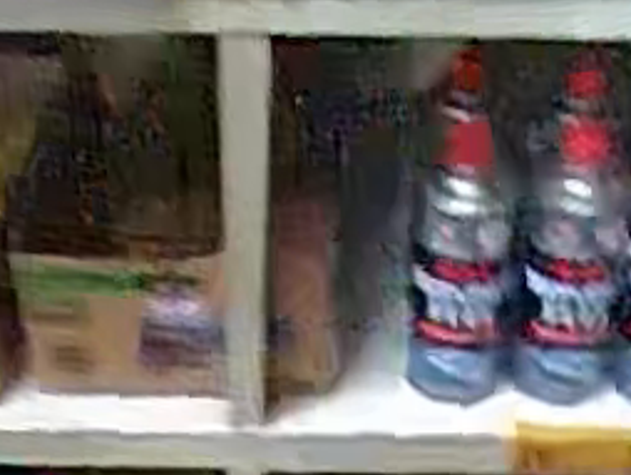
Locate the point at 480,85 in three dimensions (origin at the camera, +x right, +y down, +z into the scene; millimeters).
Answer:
(90, -82, 755)

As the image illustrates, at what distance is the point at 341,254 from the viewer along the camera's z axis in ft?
2.802

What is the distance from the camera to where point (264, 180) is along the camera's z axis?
809 mm

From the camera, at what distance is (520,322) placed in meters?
0.865

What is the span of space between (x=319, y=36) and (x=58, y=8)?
12.9 cm

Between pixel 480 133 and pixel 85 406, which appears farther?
pixel 85 406

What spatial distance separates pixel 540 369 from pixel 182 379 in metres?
0.229

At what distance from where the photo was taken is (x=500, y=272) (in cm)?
84.5

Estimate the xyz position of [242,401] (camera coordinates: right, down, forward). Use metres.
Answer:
(-0.047, 0.105, 0.895)

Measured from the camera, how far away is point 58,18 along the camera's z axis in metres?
0.694

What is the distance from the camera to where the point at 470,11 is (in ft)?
2.240

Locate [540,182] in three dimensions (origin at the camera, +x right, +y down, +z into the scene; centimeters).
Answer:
(13.0, -3.2, 80.3)

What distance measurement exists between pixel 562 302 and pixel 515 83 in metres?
0.166

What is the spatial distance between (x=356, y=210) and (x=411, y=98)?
88 millimetres

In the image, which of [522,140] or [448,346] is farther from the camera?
[448,346]

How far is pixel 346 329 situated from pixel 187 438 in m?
0.126

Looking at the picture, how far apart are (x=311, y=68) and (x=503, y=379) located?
10.07 inches

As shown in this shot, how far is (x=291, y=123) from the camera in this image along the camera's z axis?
77.7cm

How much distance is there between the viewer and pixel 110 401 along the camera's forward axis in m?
0.899

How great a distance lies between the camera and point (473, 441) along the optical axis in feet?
2.931
